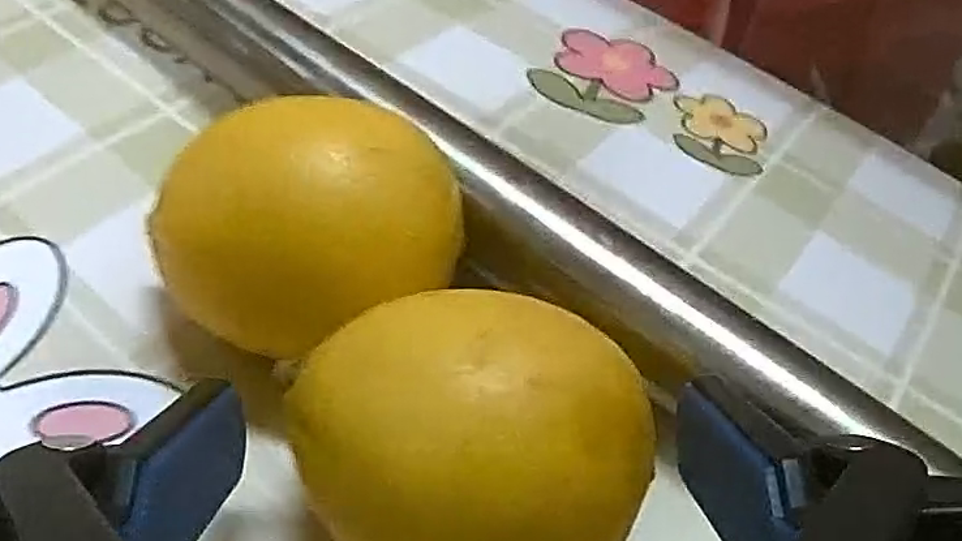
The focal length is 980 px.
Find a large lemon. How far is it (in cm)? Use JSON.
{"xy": [473, 439], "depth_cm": 14.3}
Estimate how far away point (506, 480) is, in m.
0.14
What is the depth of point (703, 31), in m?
0.55
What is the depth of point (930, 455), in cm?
16.7
